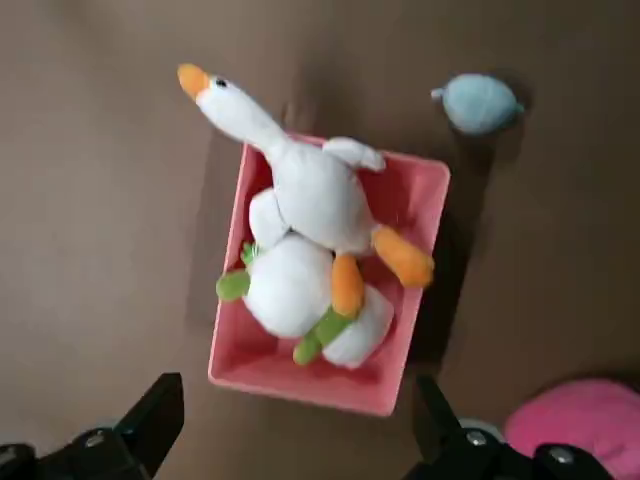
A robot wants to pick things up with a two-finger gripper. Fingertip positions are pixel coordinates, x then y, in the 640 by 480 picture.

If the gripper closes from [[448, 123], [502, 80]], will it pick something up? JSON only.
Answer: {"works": true}

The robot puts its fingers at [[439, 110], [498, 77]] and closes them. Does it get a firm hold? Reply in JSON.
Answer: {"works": true}

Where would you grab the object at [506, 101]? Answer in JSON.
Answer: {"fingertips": [[461, 73], [494, 134]]}

